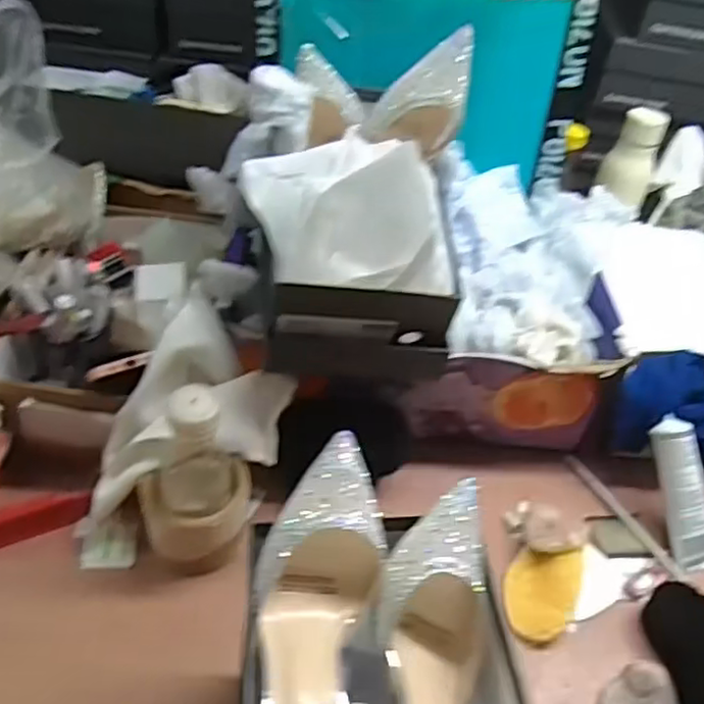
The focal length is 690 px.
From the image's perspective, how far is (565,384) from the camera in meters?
0.663

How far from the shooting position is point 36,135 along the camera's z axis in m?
0.696

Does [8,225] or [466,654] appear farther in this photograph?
[8,225]

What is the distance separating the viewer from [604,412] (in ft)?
2.394

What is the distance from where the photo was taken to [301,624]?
16.59 inches

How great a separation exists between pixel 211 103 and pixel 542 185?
411 mm

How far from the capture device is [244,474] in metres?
0.602

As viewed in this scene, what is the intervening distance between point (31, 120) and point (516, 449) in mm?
608

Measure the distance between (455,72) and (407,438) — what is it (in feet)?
1.146

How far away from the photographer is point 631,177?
0.901 meters

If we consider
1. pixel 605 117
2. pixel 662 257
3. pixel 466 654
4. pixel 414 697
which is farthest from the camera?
pixel 605 117

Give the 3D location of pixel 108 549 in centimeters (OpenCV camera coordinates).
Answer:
(-21.7, 17.6, 61.7)

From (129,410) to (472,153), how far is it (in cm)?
48.8

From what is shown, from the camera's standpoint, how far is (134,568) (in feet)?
2.015

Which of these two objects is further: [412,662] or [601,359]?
[601,359]

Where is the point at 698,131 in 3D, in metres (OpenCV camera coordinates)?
(0.457, -0.292, 0.913)

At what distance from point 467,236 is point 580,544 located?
337 mm

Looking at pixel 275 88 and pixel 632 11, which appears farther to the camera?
pixel 632 11

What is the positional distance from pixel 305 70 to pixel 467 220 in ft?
0.762

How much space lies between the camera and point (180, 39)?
0.943 m

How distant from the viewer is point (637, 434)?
700 mm

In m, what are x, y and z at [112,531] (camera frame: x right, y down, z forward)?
(-0.217, 0.162, 0.626)

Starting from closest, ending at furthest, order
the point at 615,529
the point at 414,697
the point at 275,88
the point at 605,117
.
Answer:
the point at 414,697 < the point at 275,88 < the point at 615,529 < the point at 605,117
